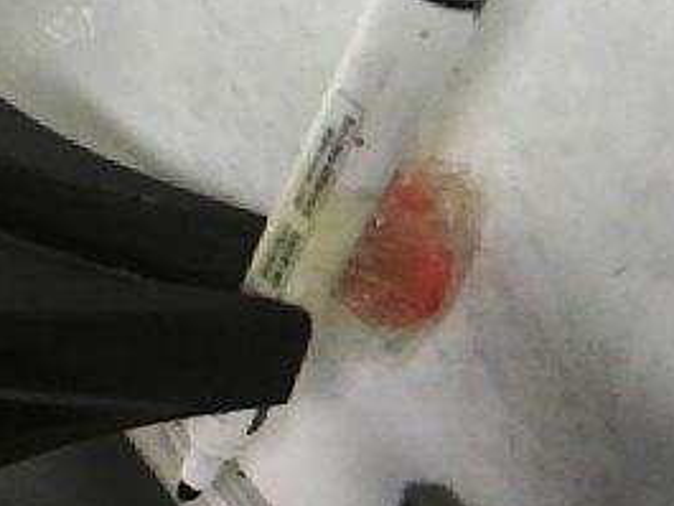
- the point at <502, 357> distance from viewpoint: 22.1 cm
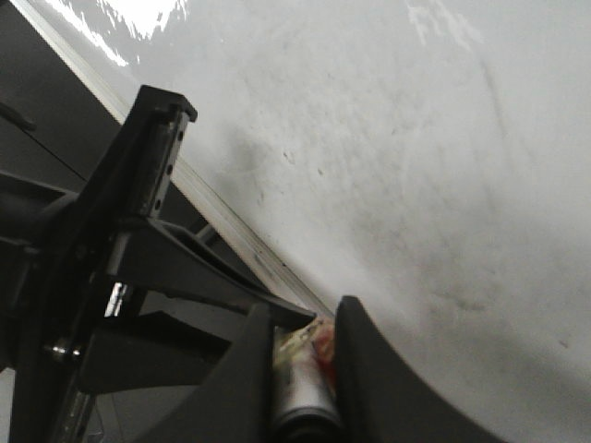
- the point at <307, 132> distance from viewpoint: 22.3 cm
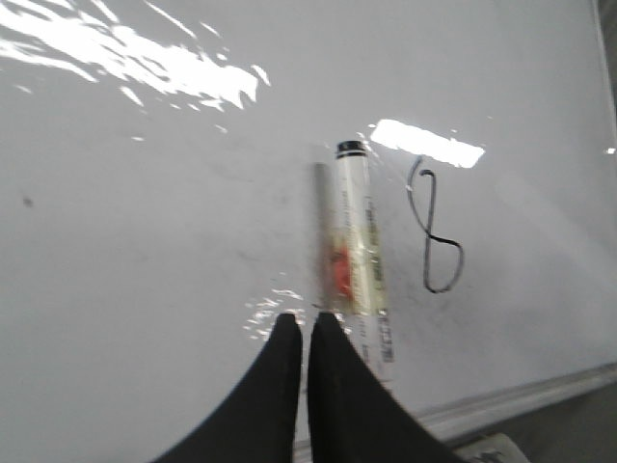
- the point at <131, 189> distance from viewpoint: 18.3 cm
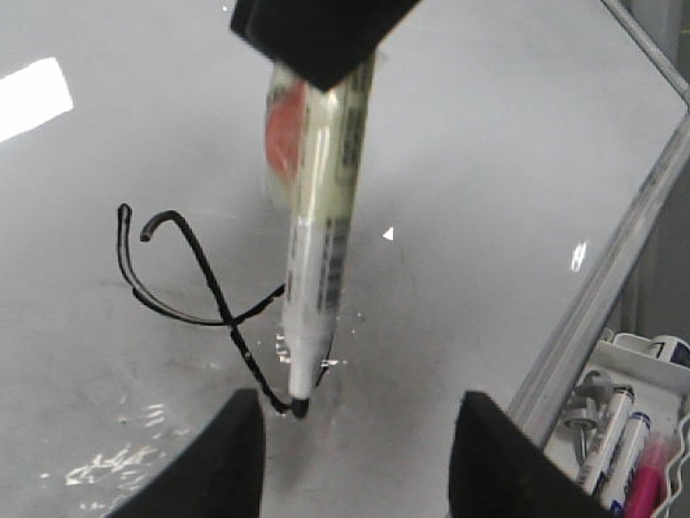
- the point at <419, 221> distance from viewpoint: 28.7 cm
